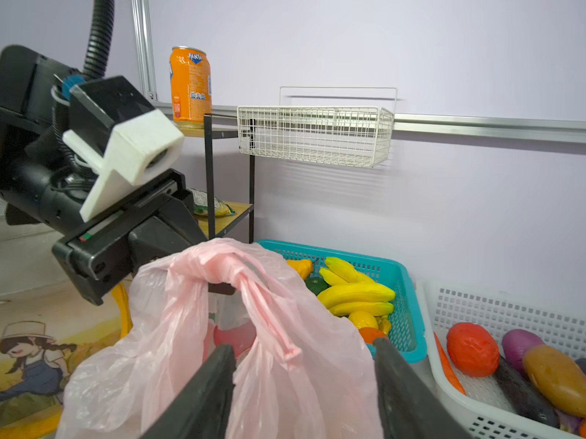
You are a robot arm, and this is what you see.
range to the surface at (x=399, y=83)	47 cm
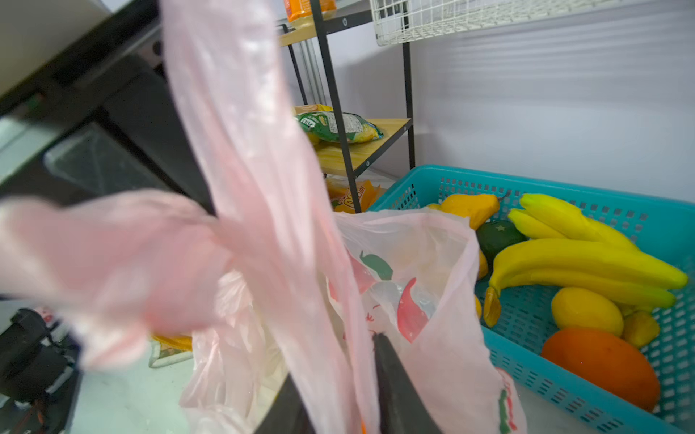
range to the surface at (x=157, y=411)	33 cm
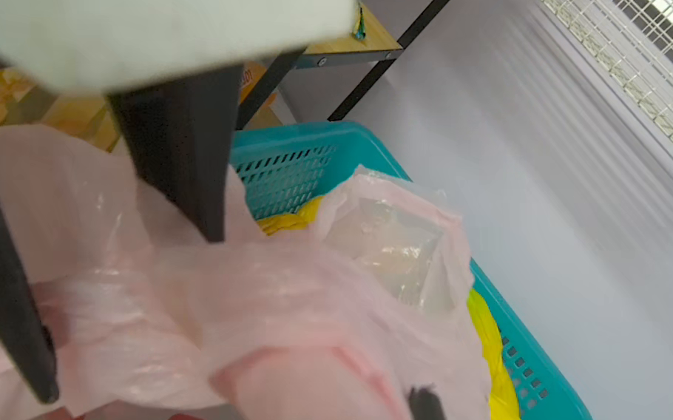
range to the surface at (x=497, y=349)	44 cm
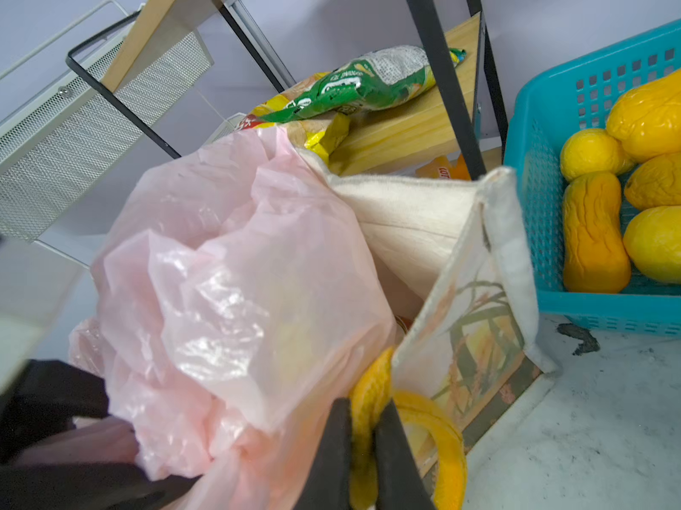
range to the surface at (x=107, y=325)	10 cm
